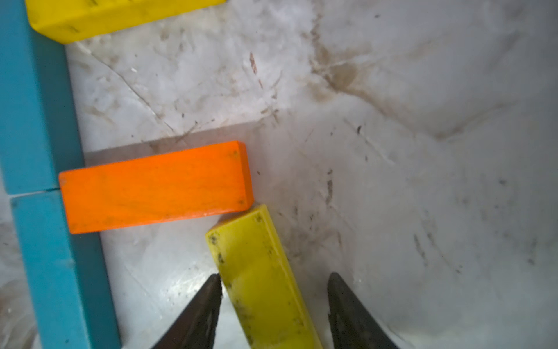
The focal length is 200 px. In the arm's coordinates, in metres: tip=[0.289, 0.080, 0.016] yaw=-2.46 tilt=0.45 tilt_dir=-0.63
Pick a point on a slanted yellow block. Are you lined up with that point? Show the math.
Slanted yellow block: at (259, 272)
Spot straight below the gripper: (276, 284)
Offset right in the picture ≈ -0.005 m
Offset up in the picture ≈ 0.011 m
Picture right, in the arm's axes = (cos(yaw), sin(yaw)) = (cos(-2.46), sin(-2.46)) = (-0.777, -0.630)
Picture up, in the arm's axes = (-sin(yaw), cos(yaw)) = (0.630, -0.777)
Move = offset right × picture right + offset up × picture up = -0.005 × (-0.777, -0.630) + 0.011 × (0.630, -0.777) = (0.011, -0.005) m
Target = tip + move = (0.289, 0.080) + (0.011, -0.005) = (0.300, 0.075) m
Length of the move = √(0.011² + (-0.005)²) = 0.012 m
Lined up (within 0.02 m)? 0.012 < 0.02, so yes
